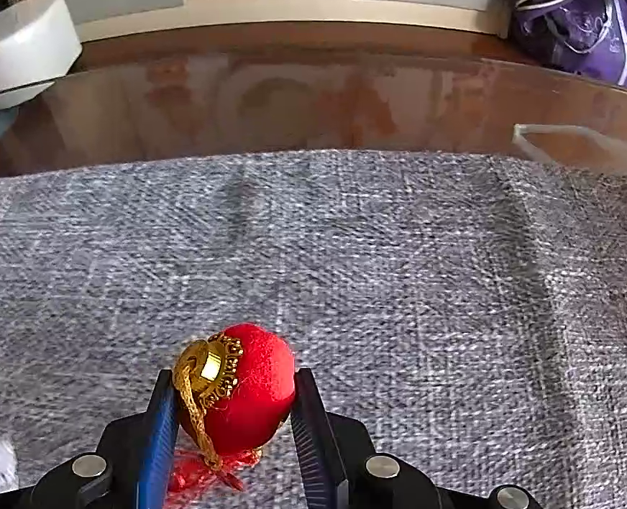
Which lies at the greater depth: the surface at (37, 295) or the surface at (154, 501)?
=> the surface at (37, 295)
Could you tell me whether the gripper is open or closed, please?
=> Closed around an object
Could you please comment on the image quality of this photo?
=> The scene is evenly lit, but the image looks somewhat soft and over-processed.
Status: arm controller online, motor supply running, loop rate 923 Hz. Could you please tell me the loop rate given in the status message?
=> 923 Hz
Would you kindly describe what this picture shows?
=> A black gripper holds a small red ornament with gold trim and a red tassel above a grey woven cloth, with a shiny brown surface behind it.
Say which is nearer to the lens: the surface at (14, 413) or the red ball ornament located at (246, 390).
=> the red ball ornament located at (246, 390)
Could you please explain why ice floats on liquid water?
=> Ice floats because it is less dense than liquid water.
